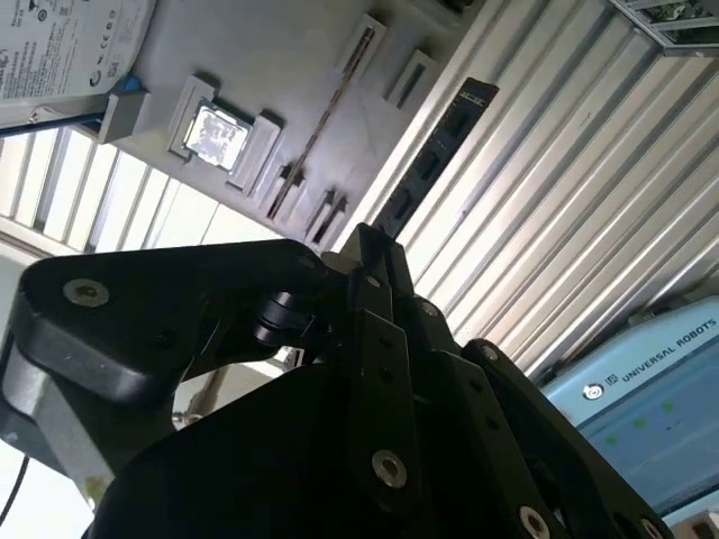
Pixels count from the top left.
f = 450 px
**The surface at 553,476 vs the surface at 53,120: is the first one farther from the camera? (Y/N)**
N.

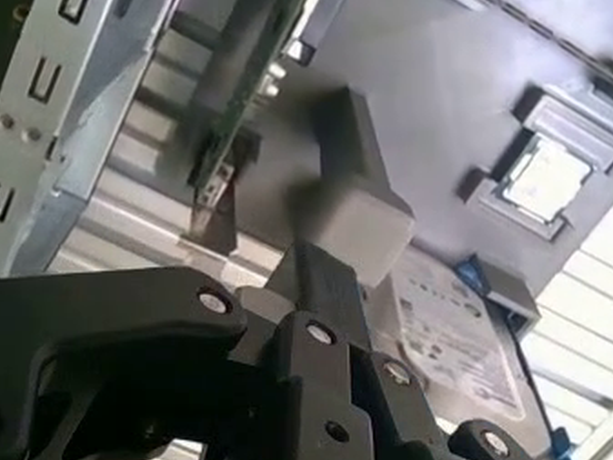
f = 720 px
**The surface at 159,410 vs the surface at 552,188: is the first one farther from the camera? (Y/N)**
N.

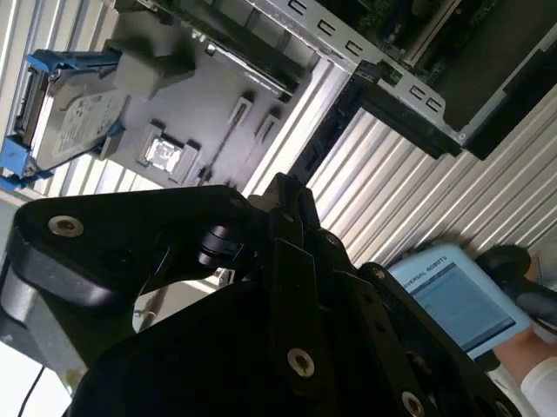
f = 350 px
**The surface at 385,116 vs the surface at 437,198: is the first one farther from the camera? (Y/N)**
N.

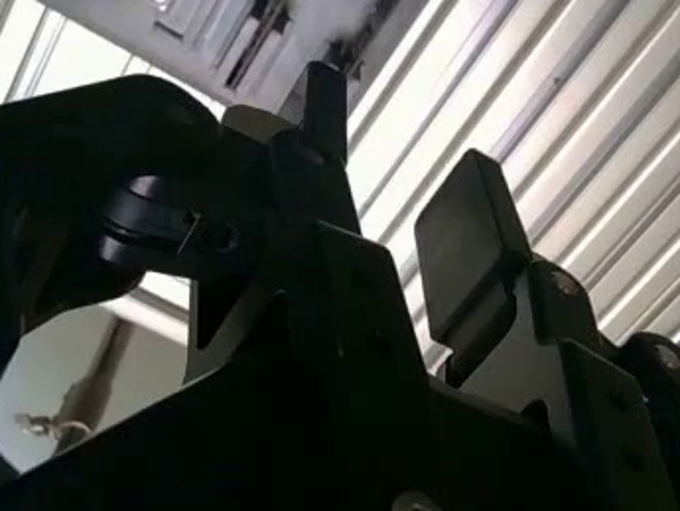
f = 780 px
**The surface at 479,113 vs the surface at 576,352: is the first one farther from the camera? (Y/N)**
Y.

